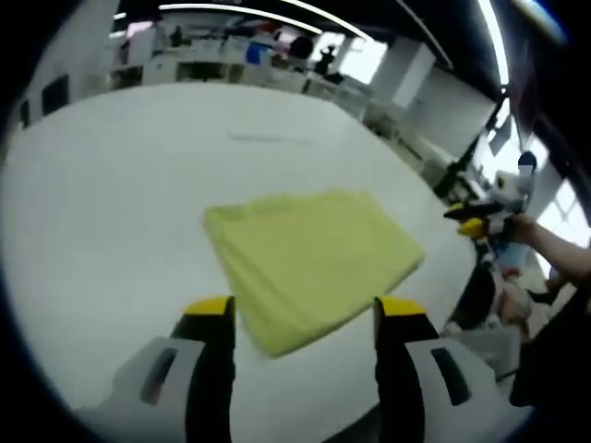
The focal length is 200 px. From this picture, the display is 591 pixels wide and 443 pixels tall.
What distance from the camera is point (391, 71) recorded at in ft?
10.32

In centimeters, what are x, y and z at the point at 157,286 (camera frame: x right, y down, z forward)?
(-16.9, 8.2, 17.1)

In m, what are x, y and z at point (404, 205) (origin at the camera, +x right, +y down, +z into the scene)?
(0.287, -0.030, 0.504)

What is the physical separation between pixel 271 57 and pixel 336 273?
93.80 inches

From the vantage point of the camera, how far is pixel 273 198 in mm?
330

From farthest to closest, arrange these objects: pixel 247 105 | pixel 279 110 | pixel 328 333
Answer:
pixel 279 110 > pixel 247 105 > pixel 328 333

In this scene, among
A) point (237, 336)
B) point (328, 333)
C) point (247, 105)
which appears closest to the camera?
point (237, 336)

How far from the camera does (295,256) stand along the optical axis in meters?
0.27

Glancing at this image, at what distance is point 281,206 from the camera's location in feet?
1.06

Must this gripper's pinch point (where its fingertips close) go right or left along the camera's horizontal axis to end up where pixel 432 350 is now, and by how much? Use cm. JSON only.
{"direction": "right", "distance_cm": 5.2}

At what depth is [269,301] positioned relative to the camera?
21.1 cm

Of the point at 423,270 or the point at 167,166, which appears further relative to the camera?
the point at 423,270

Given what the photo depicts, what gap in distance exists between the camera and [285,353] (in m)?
0.18

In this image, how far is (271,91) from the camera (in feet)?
2.80

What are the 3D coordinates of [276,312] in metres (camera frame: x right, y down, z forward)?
(-0.030, 0.111, 0.205)

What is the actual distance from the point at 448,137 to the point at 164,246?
5153 mm

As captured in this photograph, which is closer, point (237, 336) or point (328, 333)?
point (237, 336)

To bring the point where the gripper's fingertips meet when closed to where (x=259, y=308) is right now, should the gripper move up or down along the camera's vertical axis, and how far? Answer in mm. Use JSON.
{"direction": "down", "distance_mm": 55}

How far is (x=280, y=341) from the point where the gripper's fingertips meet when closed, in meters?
0.11

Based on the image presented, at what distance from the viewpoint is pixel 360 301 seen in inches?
10.01

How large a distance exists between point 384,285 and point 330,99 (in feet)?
7.46

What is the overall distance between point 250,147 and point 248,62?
2.10 metres

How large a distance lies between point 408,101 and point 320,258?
486.9 centimetres

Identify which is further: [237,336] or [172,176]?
[172,176]

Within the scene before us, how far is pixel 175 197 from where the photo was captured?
262 mm

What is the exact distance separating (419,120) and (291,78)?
12.119ft

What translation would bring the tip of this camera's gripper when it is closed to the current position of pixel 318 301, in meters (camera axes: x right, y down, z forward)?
(0.022, 0.058, 0.109)
